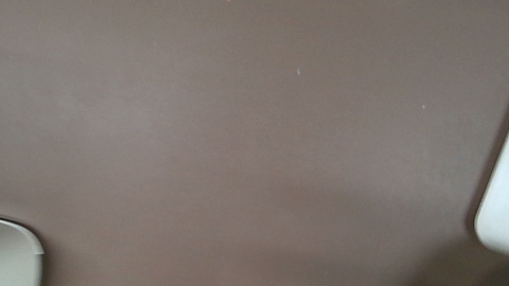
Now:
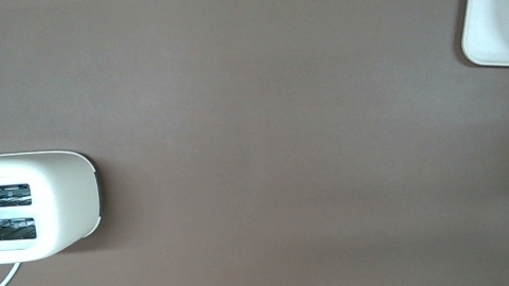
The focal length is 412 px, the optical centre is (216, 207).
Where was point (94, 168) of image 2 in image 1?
[40, 250]
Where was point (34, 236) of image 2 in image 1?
out of view
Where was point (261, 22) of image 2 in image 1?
[267, 138]
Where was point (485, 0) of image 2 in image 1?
out of view
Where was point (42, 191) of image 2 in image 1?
out of view
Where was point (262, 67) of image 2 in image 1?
[256, 186]
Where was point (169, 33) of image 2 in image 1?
[162, 122]
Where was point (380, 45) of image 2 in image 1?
[389, 196]
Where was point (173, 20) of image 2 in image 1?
[169, 109]
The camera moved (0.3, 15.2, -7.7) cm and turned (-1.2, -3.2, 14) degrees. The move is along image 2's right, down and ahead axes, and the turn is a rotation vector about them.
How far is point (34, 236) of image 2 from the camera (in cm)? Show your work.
Same point in image 1: out of view, so can't triangulate
Estimated depth: about 51.2 cm
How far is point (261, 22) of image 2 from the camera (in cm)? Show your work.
Same point in image 1: (267, 138)
Lens distortion: small
Corrected for the turn = (267, 138) rotated by (1.2, 3.2, -14) degrees = (271, 115)
Disparity in y = 115 - 22 = 93 px
Pixels from centre = 115 - 207 = -92 px
Depth = (focal length * move down - pixels from centre * move ahead) / disparity = (412 * 15.2 - (-92) * (-7.7)) / 93 = (6262.4 - 708.4) / 93 = 5554 / 93 = 59.7 cm
